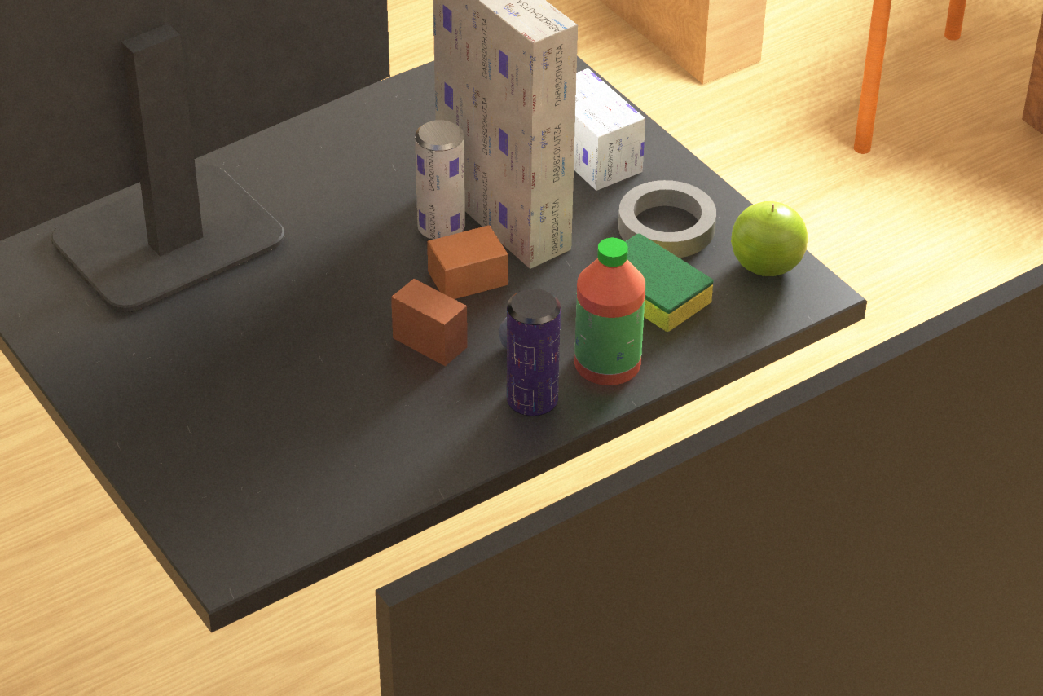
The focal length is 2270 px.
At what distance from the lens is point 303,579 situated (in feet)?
7.135

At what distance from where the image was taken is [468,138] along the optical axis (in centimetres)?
248.4

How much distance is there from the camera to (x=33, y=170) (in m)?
2.343

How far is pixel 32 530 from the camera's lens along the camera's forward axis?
310.4cm

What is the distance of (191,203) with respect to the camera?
2.470m

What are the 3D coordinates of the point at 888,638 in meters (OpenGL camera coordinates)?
(0.347, -0.274, -2.142)

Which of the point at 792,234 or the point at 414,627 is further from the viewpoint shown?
the point at 792,234

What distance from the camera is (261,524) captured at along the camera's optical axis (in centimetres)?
220.6

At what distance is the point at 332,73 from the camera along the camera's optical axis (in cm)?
252.9

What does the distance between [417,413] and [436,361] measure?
80 millimetres

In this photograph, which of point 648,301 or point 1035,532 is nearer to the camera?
point 1035,532

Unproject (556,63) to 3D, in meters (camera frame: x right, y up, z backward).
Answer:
(0.036, 0.291, -2.326)

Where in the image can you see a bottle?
[609, 316]

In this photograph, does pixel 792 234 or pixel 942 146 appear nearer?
pixel 792 234

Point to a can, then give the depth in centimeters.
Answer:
(533,351), 225.4 centimeters

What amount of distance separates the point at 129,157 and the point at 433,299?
363 millimetres

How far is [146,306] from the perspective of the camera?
2437mm

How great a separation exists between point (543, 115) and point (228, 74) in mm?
350

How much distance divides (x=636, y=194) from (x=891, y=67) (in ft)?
4.899
